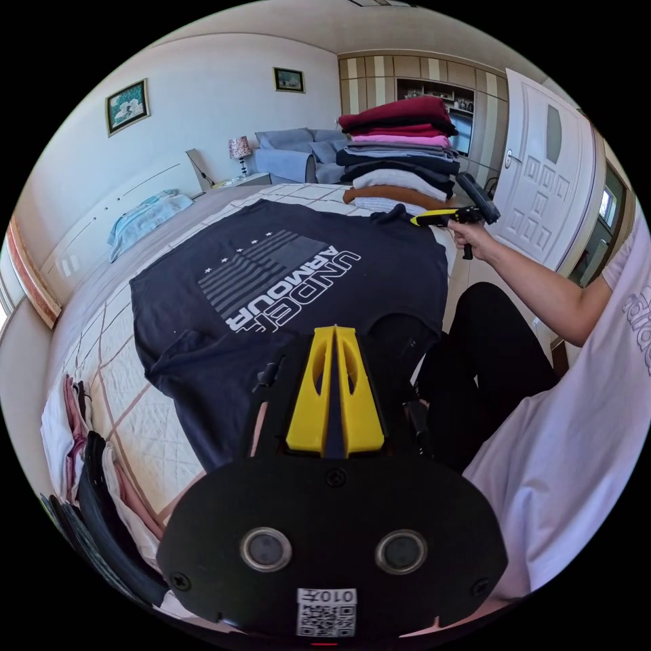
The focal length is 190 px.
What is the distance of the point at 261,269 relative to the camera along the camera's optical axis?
38.0cm

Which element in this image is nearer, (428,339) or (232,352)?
(232,352)

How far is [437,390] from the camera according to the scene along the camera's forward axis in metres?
0.331

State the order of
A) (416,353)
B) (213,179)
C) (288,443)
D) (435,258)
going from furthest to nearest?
(213,179), (435,258), (416,353), (288,443)

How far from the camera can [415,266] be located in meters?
0.373

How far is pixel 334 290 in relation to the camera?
32.9 centimetres

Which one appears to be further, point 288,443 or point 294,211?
point 294,211

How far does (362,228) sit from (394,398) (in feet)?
1.607

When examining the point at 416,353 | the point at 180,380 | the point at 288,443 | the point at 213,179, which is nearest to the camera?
the point at 288,443

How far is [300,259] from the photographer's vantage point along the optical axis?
1.286 feet

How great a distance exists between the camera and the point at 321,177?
1588 mm

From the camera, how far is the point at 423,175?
15.33 inches

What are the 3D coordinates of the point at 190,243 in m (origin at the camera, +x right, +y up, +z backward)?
(-0.515, 0.331, -0.554)

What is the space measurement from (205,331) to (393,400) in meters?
0.326

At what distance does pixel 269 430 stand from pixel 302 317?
0.240 metres

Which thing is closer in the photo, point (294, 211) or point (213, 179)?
point (294, 211)

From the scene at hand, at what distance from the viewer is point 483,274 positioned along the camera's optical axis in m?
1.289

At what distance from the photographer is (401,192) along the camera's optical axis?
0.463m

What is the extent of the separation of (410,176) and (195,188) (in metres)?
2.044

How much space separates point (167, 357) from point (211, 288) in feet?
0.611

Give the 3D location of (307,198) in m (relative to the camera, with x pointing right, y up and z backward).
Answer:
(-0.091, 0.557, -0.680)

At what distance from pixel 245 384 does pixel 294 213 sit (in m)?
0.561

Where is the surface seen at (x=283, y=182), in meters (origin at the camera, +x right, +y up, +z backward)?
(-0.492, 1.597, -1.630)
